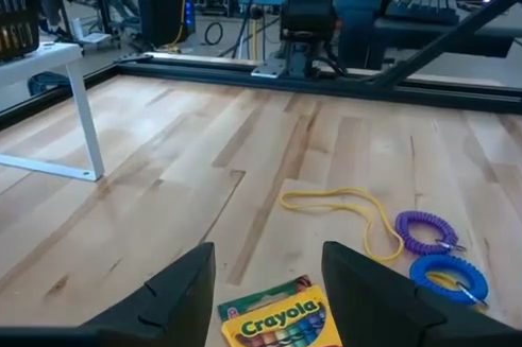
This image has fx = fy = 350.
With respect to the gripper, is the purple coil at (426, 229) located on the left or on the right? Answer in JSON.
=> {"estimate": "right"}
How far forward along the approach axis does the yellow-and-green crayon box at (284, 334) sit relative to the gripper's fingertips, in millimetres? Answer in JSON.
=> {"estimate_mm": 70}
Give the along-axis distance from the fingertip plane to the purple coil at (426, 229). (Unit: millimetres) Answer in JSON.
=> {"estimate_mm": 173}
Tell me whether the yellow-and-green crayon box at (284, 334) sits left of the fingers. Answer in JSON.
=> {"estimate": false}
